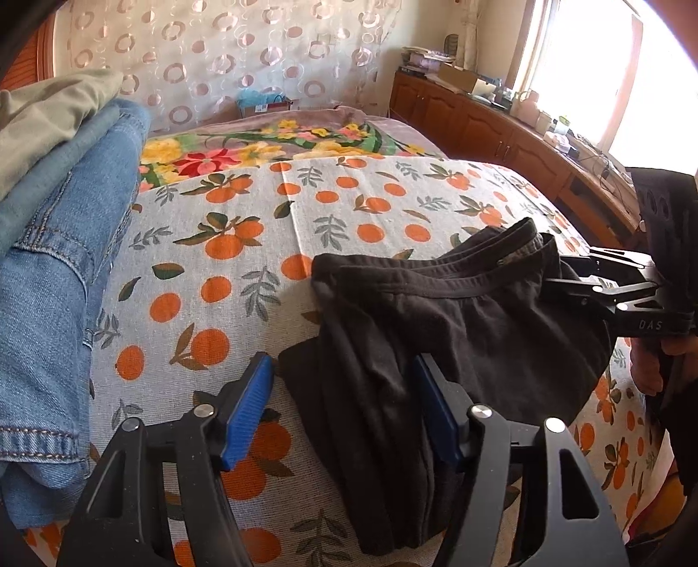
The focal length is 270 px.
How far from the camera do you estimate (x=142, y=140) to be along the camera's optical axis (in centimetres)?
13.2

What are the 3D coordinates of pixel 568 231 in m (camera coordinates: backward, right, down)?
(-0.254, 0.293, -0.081)

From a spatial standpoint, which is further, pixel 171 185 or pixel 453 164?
pixel 453 164

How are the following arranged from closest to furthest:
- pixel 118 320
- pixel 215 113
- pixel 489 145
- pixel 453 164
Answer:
pixel 118 320
pixel 453 164
pixel 489 145
pixel 215 113

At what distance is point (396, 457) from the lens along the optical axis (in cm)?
8.9

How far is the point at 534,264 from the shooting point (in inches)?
5.49

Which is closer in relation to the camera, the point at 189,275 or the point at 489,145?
the point at 189,275

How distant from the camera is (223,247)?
16.0 cm

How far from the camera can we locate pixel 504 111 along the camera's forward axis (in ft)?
3.679

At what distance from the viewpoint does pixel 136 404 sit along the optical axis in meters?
0.094

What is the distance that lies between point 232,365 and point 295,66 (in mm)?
1909

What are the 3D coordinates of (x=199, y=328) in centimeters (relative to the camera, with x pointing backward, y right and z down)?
(-12.5, -7.4, 1.8)

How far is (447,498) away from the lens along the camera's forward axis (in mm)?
80

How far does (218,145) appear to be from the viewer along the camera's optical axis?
761 millimetres

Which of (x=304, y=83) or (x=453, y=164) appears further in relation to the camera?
(x=304, y=83)

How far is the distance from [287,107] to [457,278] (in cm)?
169.5

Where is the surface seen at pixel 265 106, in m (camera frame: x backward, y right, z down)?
(-1.297, -0.461, -1.131)

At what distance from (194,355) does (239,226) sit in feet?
0.314

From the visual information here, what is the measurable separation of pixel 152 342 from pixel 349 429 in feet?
0.352

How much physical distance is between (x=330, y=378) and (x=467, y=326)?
0.239 ft

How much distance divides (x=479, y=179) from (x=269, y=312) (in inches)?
11.38

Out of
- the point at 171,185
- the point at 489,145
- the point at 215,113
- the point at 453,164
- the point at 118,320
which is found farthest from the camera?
the point at 215,113

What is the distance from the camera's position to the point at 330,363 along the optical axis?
11.3 cm
